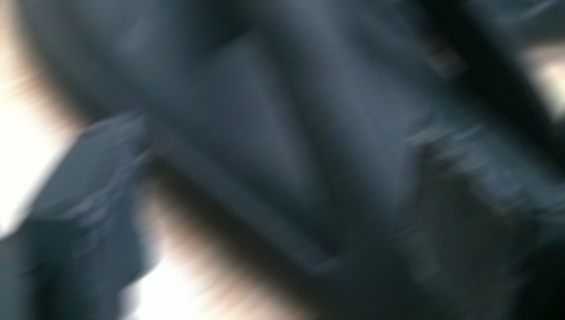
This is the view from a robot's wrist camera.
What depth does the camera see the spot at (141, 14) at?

around 7.4 inches

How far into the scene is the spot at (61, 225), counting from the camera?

around 2.7 inches

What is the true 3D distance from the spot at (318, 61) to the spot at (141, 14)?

around 2.9 inches

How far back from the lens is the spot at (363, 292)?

around 6.0 inches

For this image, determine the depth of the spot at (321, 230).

around 6.2 inches

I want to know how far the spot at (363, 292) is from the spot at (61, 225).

around 3.9 inches

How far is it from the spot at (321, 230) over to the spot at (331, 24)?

around 2.2 inches

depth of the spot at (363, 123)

around 5.9 inches

